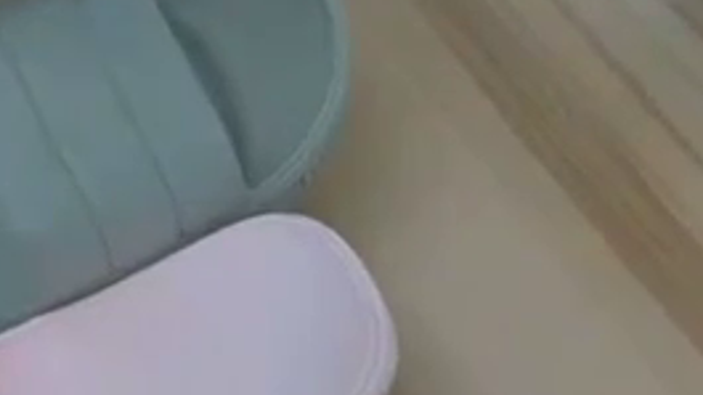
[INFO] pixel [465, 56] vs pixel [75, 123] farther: pixel [465, 56]
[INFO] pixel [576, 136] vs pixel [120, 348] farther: pixel [576, 136]
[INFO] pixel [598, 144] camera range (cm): 35.1
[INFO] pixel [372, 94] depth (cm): 37.2
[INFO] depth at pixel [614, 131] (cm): 35.2
